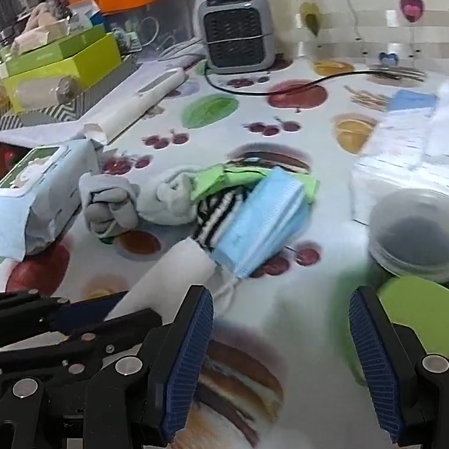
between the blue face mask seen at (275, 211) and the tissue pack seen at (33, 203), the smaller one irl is the blue face mask.
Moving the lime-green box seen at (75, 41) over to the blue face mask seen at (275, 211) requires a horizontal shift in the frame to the right.
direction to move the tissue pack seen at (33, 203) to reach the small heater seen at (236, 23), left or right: right
